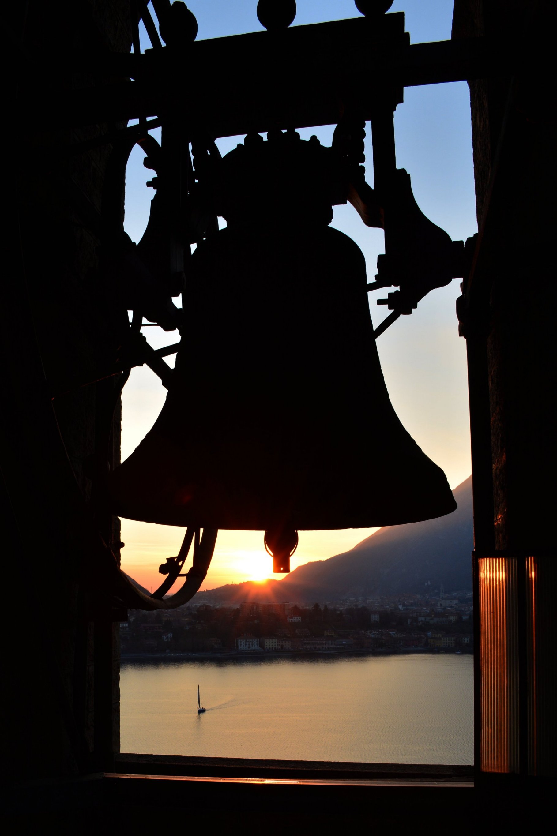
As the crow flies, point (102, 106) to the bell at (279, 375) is 1.13 m.
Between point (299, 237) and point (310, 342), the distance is 0.38 m.
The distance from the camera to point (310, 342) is 3.01 m.
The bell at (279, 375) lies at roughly 2.99 m from the camera.
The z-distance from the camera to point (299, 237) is 3.04 m.
